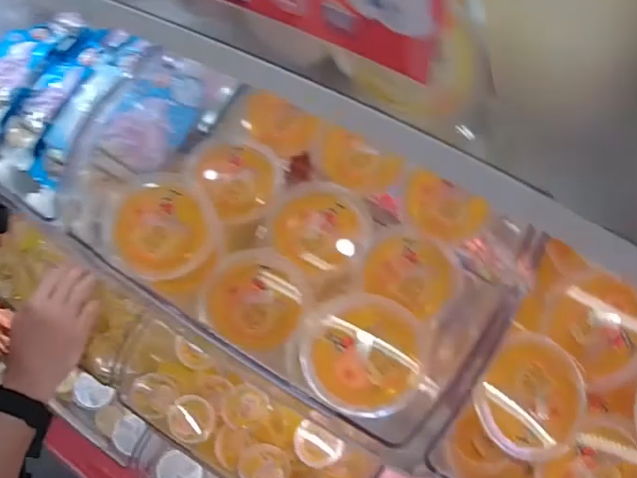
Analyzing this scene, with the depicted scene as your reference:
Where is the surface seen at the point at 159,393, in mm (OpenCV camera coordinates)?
(-152, 153, 537)

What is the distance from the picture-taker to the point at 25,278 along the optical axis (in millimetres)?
577

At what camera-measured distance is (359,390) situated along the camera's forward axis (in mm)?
318

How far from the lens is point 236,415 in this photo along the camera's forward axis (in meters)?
0.545

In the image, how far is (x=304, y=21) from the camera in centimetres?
18.6

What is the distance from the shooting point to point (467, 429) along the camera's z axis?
1.058 feet

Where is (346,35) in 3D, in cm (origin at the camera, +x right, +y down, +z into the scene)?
(1.0, -6.7, 18.2)

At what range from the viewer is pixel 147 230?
14.12 inches

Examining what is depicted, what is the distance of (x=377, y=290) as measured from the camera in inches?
15.34

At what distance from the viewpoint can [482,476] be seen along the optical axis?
0.317 meters

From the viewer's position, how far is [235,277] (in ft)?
1.256
